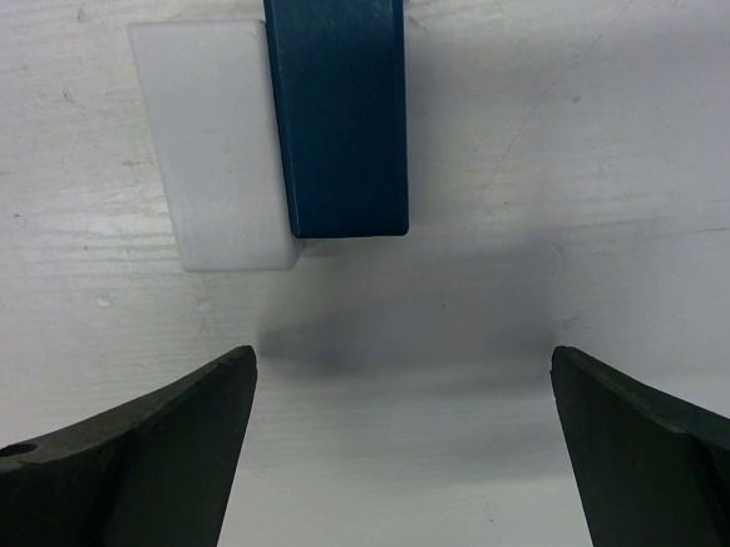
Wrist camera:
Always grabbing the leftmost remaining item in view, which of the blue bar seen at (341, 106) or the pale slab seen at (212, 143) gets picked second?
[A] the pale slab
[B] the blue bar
[B]
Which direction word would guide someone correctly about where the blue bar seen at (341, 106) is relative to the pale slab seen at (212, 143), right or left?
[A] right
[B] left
[A]
